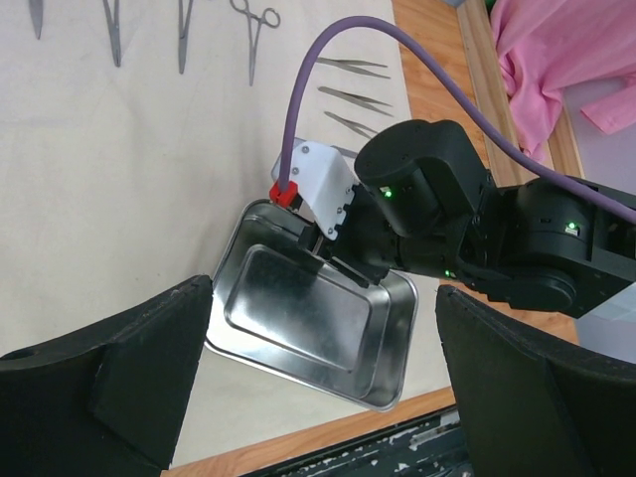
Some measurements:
Depth of the shiny steel tray seen at column 292, row 318 from the viewer? [metres] Answer: 0.425 m
Tell me whether the shiny steel tray seen at column 292, row 318 is left or right of the end effector. Answer: Left
